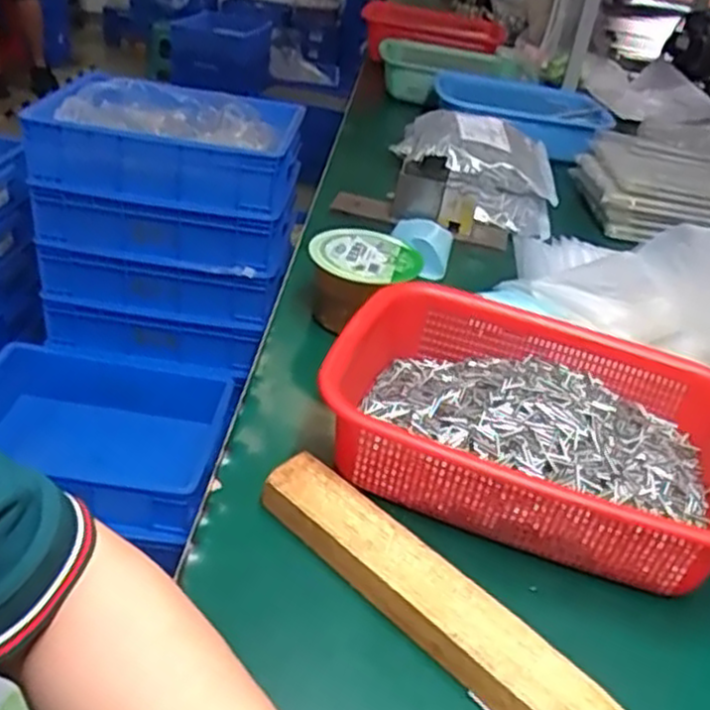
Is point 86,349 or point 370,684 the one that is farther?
point 86,349

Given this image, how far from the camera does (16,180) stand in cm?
148.8

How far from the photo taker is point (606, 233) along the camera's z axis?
974mm

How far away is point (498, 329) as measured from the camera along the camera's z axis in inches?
23.64

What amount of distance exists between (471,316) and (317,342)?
14.2cm

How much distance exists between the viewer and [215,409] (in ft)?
4.36

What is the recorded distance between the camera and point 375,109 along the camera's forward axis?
1436mm

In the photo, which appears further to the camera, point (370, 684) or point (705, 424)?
point (705, 424)

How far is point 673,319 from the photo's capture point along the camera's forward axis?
0.70m

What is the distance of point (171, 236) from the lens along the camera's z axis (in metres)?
1.20

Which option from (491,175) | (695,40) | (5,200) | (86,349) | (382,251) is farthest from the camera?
(695,40)

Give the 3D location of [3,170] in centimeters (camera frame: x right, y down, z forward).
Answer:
(-69.1, -36.3, 145.7)

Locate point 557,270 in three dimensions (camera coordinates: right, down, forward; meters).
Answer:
(0.226, -0.095, 0.828)

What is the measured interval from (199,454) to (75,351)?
285 mm

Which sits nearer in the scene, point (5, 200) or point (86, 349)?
point (86, 349)

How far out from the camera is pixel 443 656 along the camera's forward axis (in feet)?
1.28

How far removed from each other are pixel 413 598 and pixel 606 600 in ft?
0.44

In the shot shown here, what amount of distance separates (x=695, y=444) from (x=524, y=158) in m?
0.51

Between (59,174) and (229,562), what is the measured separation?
2.928ft

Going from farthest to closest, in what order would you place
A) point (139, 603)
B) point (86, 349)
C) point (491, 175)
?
point (86, 349) > point (491, 175) > point (139, 603)

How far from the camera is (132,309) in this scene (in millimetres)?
1278

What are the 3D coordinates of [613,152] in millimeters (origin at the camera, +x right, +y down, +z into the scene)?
(363, -285, 1042)

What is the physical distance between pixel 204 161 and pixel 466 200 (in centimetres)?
45.7
